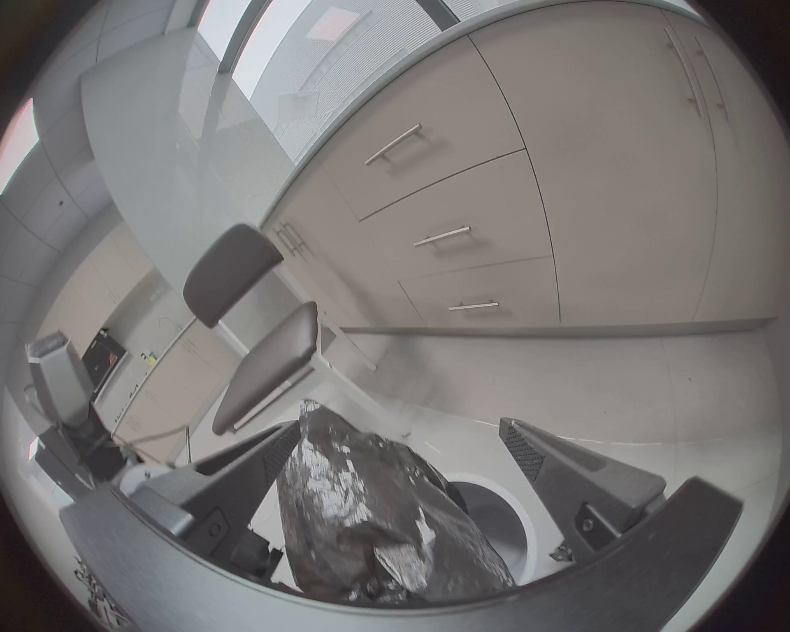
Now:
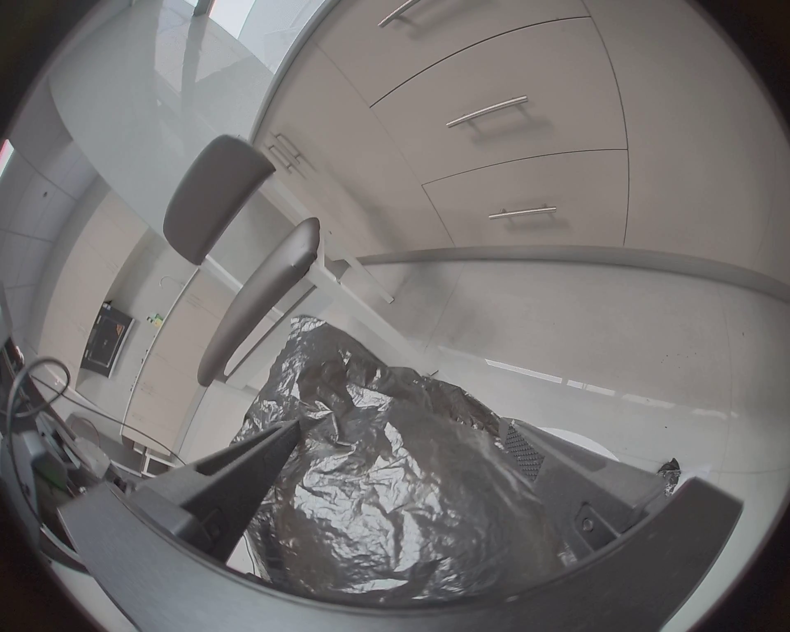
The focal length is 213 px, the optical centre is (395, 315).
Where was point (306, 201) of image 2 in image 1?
[306, 283]
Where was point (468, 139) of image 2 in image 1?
[430, 253]
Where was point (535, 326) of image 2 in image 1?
[490, 395]
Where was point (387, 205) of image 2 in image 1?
[372, 292]
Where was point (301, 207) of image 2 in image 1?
[302, 291]
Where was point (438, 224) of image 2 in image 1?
[412, 310]
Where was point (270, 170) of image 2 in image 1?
[279, 260]
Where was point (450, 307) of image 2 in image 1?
[423, 377]
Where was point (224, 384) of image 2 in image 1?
[232, 435]
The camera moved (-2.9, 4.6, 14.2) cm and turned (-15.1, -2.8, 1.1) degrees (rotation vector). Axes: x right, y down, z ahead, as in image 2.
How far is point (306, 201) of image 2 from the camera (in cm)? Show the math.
Match in image 1: (306, 283)
Lens distortion: too large to triangulate
Depth by eye ≈ 77.3 cm
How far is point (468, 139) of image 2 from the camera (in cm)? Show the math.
Match in image 1: (430, 253)
Lens distortion: too large to triangulate
Depth by eye ≈ 33.1 cm
